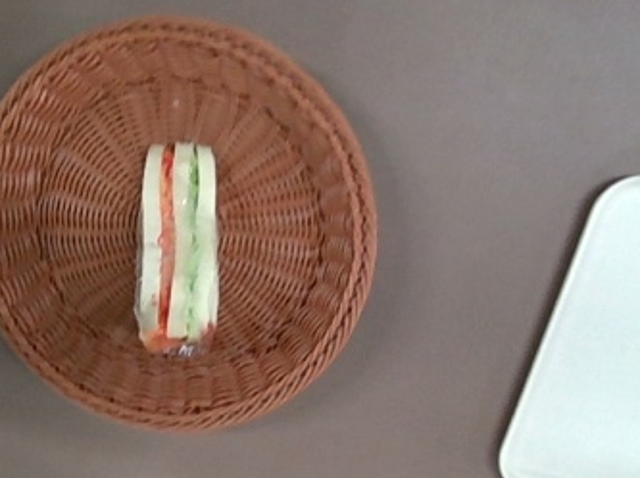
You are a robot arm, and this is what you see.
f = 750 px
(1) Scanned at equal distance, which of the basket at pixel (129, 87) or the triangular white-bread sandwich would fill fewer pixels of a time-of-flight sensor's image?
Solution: The triangular white-bread sandwich.
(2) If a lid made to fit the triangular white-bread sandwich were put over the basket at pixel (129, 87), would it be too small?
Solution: Yes.
